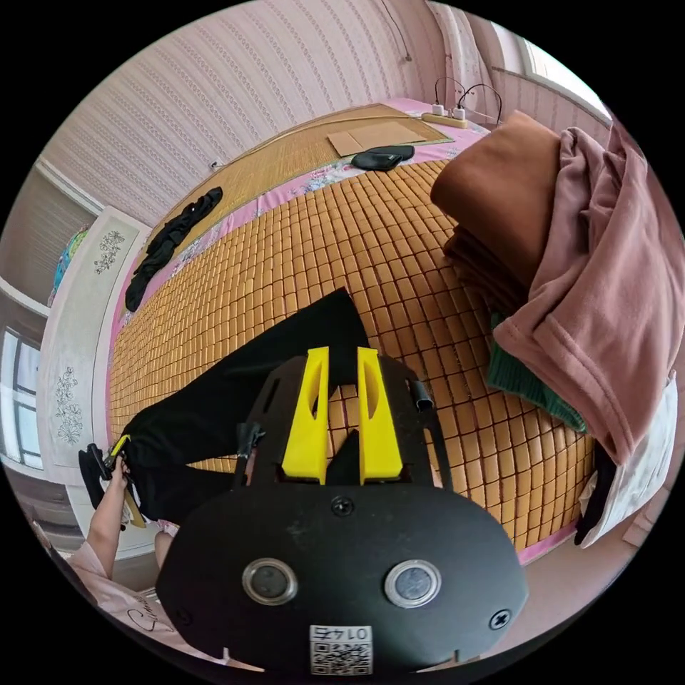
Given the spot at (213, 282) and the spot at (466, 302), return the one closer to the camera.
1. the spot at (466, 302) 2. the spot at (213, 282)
1
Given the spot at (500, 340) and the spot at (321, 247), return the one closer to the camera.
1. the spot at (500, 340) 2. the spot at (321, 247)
1
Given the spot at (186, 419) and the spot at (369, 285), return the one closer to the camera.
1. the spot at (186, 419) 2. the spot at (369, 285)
2
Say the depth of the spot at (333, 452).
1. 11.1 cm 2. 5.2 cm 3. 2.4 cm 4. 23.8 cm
4
